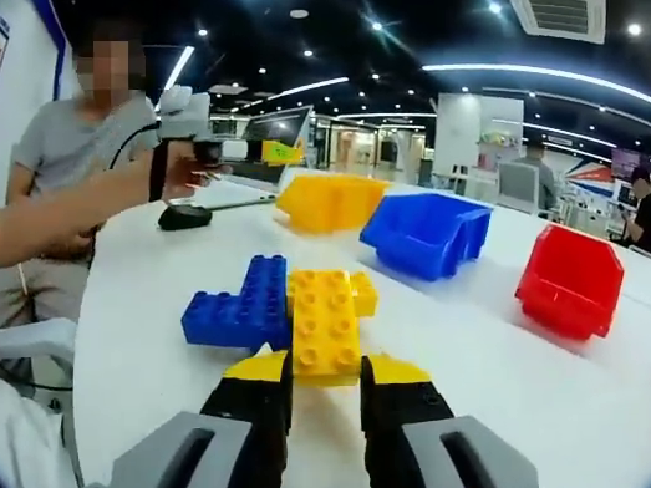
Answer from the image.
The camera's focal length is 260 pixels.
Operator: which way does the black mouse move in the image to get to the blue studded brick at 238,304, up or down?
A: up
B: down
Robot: B
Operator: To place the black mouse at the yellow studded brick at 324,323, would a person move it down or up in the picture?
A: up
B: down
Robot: B
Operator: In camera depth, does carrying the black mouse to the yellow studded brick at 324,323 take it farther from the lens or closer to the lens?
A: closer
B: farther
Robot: A
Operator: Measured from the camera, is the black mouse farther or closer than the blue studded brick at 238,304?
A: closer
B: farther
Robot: B
